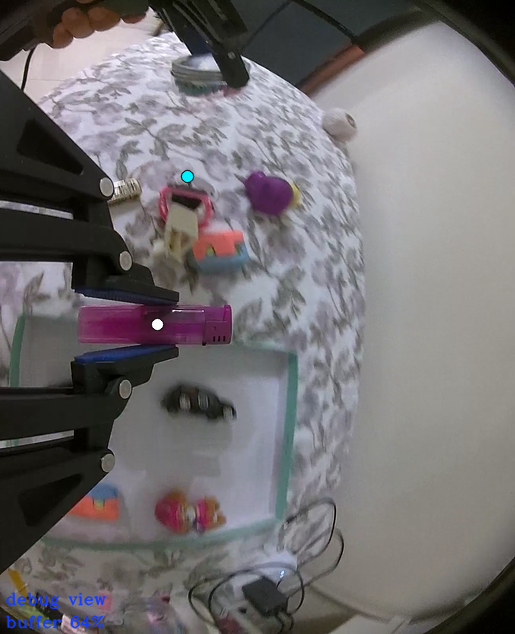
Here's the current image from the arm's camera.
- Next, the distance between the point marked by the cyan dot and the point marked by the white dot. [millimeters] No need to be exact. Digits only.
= 248
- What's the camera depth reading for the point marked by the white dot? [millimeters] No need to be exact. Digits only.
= 114
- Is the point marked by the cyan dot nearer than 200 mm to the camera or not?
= No.
